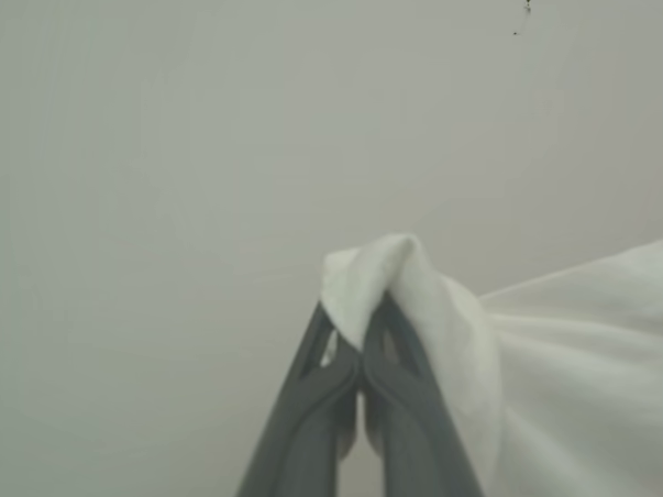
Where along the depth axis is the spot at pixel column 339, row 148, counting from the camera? Roughly 395 millimetres.
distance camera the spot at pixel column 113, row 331 Estimated at 392 millimetres.
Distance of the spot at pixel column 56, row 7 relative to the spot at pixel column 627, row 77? It's about 416 millimetres.
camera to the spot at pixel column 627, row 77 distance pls Estimated at 410 millimetres.
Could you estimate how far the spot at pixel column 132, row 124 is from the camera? It's about 381 millimetres away.
